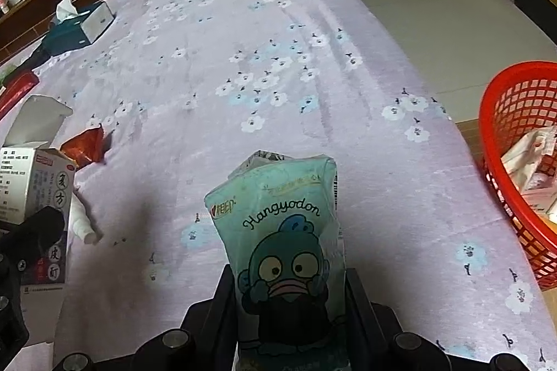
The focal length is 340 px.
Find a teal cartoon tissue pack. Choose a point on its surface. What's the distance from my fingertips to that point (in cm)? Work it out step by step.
Where the fingertips would meet: at (290, 280), depth: about 12.9 cm
Teal cartoon tissue pack: at (274, 211), depth: about 10.7 cm
Ahead = object depth - fingertip depth = 10.7 - 12.9 = -2.2 cm
Right of the fingertips: about -0.5 cm
Down from the fingertips: about -2.9 cm
Straight-line distance = sqrt(ahead^2 + right^2 + down^2) = sqrt((-2.2)^2 + (-0.5)^2 + (-2.9)^2) = 3.7 cm
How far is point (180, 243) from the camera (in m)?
0.251
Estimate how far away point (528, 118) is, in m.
0.281
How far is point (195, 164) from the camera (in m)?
0.291
